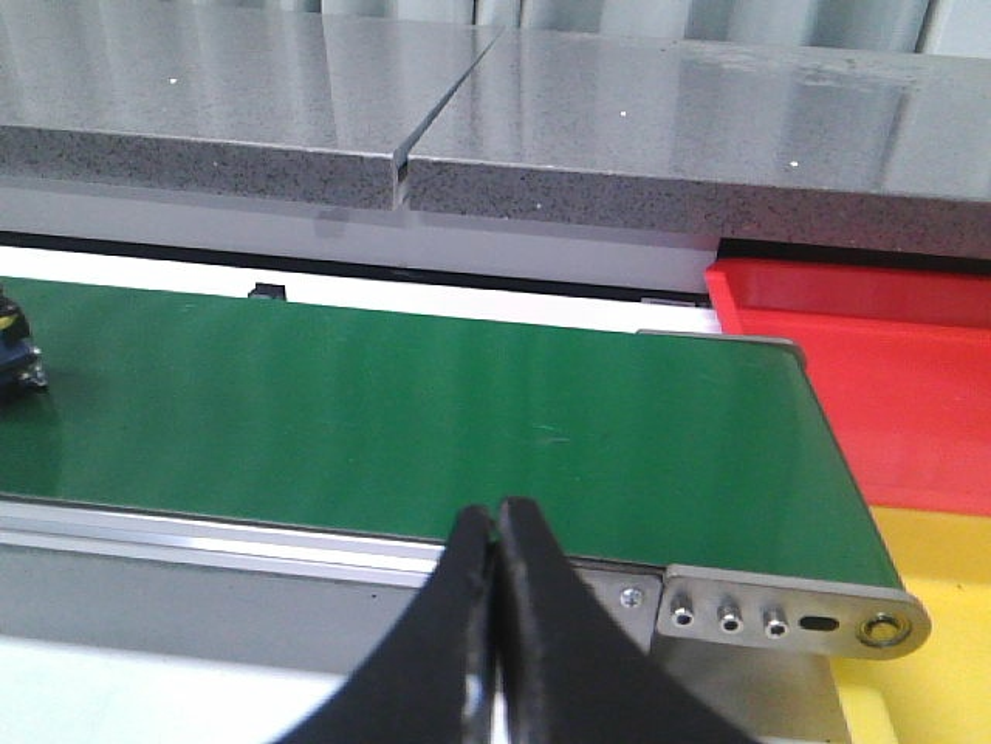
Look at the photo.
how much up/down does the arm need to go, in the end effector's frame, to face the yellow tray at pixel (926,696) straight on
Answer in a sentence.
In the gripper's frame, the yellow tray at pixel (926,696) sits relative to its pointing line, up or down, at 5.7 inches down.
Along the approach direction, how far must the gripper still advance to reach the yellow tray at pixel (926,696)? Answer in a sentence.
In the pointing direction, the distance still to close between the jaws and the yellow tray at pixel (926,696) is 4.8 inches.
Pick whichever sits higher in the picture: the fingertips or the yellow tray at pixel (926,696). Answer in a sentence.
The fingertips are higher in the picture.
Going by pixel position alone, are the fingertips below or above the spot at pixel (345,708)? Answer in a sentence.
The fingertips appear above the spot at pixel (345,708) in the frame.
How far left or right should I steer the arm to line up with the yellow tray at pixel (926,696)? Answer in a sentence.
With respect to the gripper tips, the lateral displacement of the yellow tray at pixel (926,696) is 6.1 inches right.
